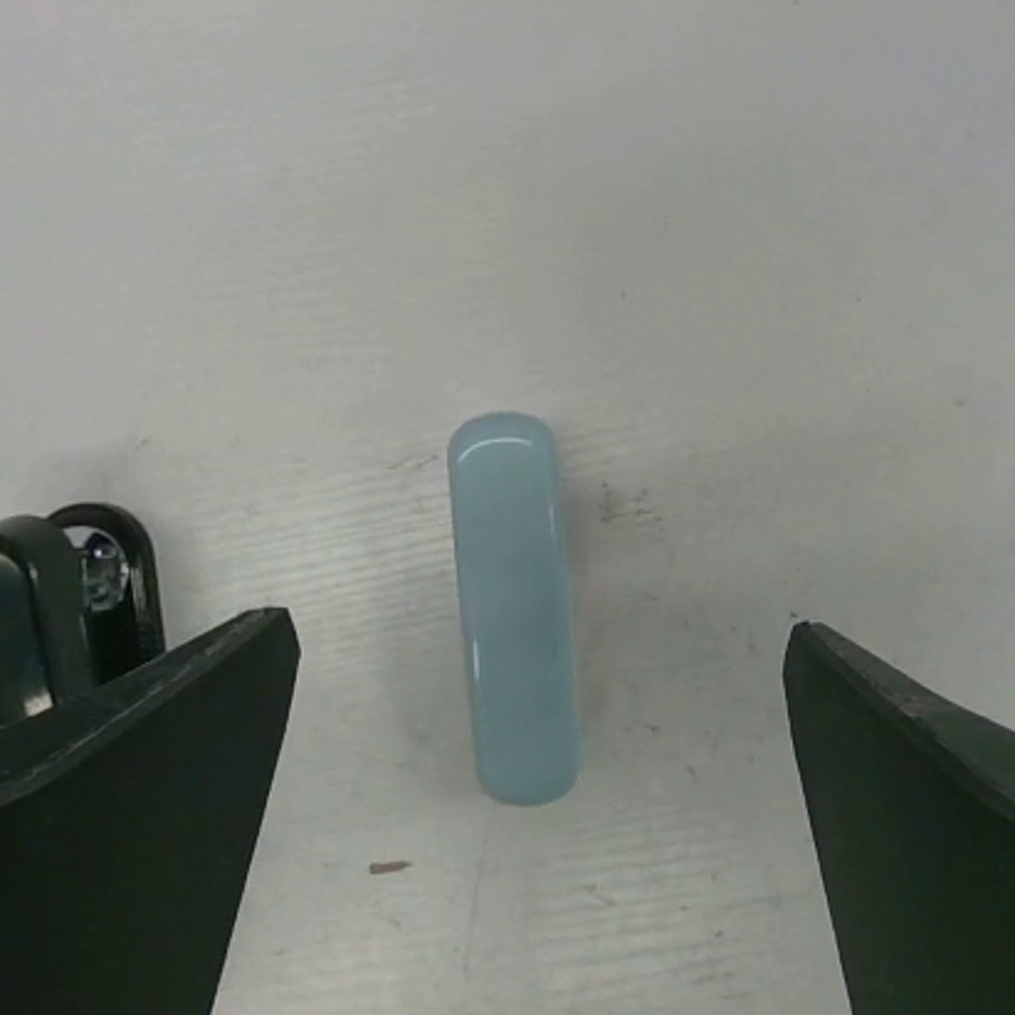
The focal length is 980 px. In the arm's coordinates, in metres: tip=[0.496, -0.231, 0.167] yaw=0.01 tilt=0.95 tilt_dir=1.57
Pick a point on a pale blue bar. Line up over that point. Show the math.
Pale blue bar: at (509, 542)
Where the gripper would land: (545, 621)
Gap right in the picture ≈ -0.010 m
Gap up in the picture ≈ 0.020 m
Picture right, in the arm's axes = (cos(yaw), sin(yaw)) = (cos(0.01), sin(0.01)) = (1.000, 0.010)
Picture up, in the arm's axes = (-sin(yaw), cos(yaw)) = (-0.010, 1.000)
Move = gap right · picture right + gap up · picture up = -0.010 · (1.000, 0.010) + 0.020 · (-0.010, 1.000) = (-0.010, 0.020) m
Goal = tip + move = (0.496, -0.231) + (-0.010, 0.020) = (0.486, -0.211) m
Length of the move = √((-0.010)² + 0.020²) = 0.022 m
Lined up to begin with (within 0.02 m)? 0.022 ≥ 0.02, so no
